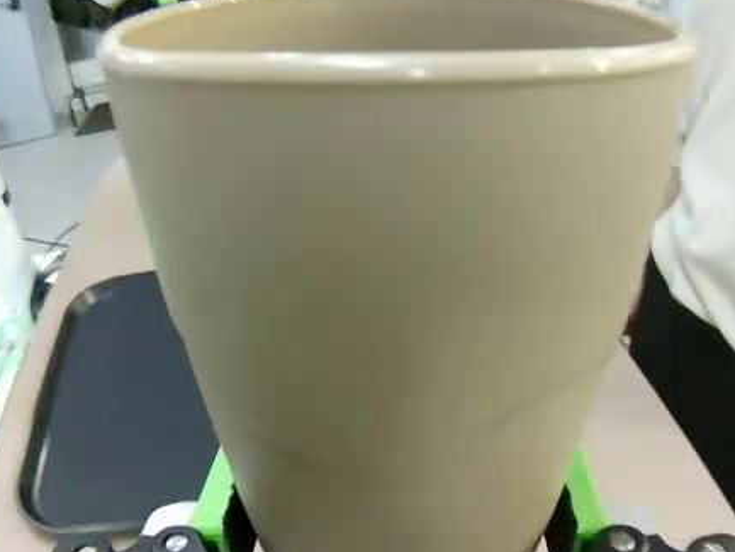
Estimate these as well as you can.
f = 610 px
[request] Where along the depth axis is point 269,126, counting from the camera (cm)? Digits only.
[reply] 5.2
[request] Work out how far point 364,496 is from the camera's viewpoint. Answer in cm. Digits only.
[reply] 8.4
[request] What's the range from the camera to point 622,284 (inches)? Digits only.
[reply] 2.8
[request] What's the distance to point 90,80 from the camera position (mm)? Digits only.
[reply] 3865
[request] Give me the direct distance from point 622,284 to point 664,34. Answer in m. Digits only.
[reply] 0.038
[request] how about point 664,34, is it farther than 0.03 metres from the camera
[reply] yes
